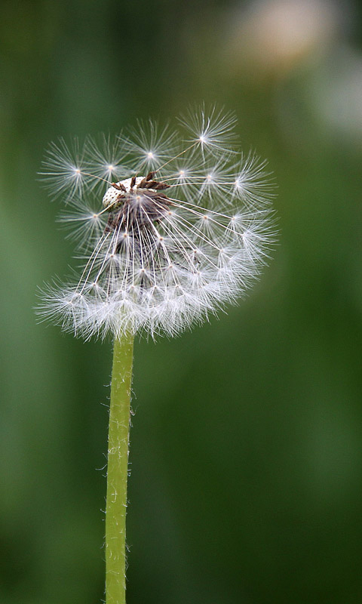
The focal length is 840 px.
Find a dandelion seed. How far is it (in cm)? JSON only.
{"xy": [159, 225], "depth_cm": 13.9}
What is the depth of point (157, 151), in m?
0.168
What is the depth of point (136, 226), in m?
0.132
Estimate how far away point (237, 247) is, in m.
0.153
